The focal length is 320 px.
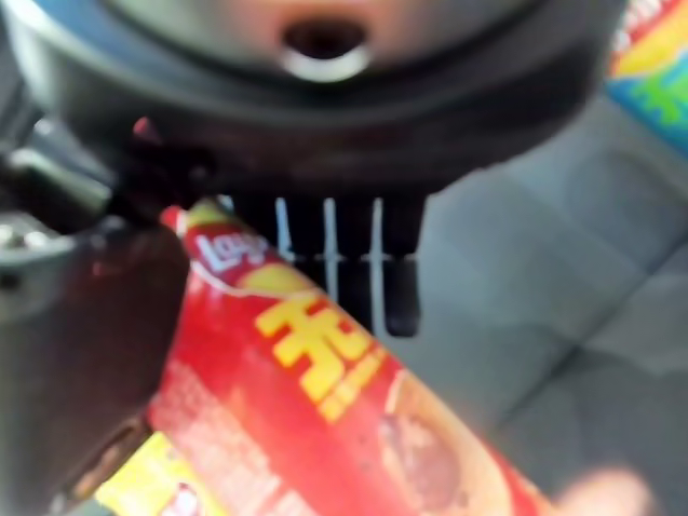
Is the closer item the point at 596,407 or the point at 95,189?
the point at 95,189

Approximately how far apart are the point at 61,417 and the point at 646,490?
251 millimetres

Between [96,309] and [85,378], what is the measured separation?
0.015 metres

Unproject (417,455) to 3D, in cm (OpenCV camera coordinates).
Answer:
(1.8, 4.8, 7.7)

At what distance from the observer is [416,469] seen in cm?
7.6

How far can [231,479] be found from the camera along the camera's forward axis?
0.246ft

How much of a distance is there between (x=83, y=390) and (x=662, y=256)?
1.213 ft

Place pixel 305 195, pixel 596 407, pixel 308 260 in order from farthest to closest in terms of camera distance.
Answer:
pixel 596 407, pixel 308 260, pixel 305 195

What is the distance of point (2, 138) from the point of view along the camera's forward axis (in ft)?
0.829

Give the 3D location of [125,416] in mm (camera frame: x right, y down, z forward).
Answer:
(-50, 36, 73)

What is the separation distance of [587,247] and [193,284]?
1.024 feet

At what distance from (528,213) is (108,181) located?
12.12 inches

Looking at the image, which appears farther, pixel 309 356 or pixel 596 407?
pixel 596 407

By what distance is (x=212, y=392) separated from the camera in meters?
0.078

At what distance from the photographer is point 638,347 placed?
239 mm

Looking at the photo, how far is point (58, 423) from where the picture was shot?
0.061 meters

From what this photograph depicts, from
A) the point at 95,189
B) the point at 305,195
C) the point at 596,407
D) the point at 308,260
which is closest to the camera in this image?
the point at 95,189

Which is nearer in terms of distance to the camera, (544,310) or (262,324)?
(262,324)

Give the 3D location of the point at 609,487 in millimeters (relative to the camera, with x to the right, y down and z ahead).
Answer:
(153, 132, 181)

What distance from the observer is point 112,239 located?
0.202 ft

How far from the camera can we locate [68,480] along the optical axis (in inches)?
2.63

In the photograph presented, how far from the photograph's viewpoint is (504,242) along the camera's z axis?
292mm

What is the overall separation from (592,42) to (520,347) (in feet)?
0.931
